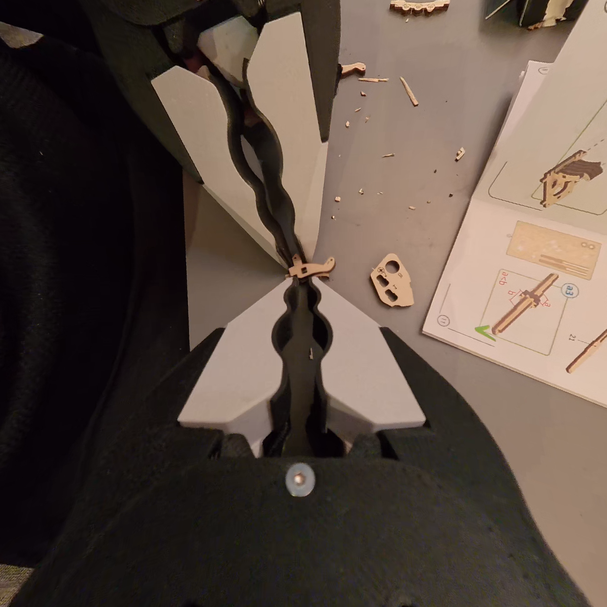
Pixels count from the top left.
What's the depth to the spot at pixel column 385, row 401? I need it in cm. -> 6.9
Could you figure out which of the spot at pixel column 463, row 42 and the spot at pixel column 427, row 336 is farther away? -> spot at pixel column 463, row 42
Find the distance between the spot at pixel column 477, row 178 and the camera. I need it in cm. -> 15.6
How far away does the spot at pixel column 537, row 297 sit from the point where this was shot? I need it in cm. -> 13.5
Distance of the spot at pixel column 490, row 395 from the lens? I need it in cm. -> 13.0
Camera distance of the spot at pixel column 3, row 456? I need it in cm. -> 12.6
